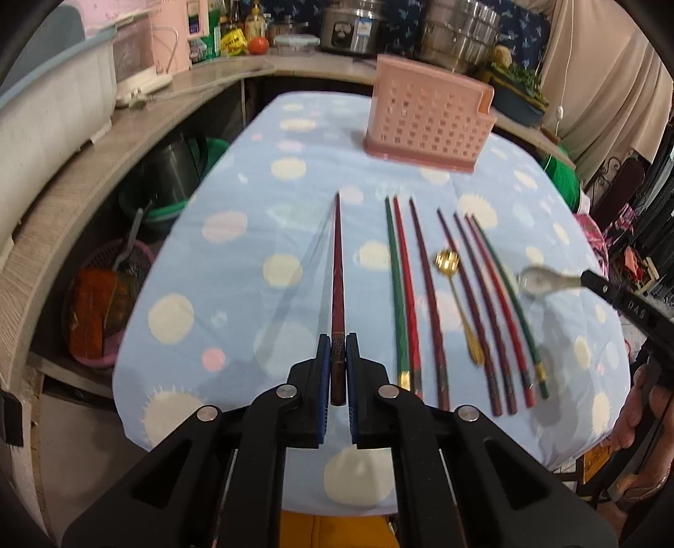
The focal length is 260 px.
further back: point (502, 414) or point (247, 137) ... Point (247, 137).
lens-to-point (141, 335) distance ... 7 in.
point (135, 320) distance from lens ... 7 in.
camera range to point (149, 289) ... 8 in.
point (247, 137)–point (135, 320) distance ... 12 in.
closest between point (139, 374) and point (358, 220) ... Point (139, 374).
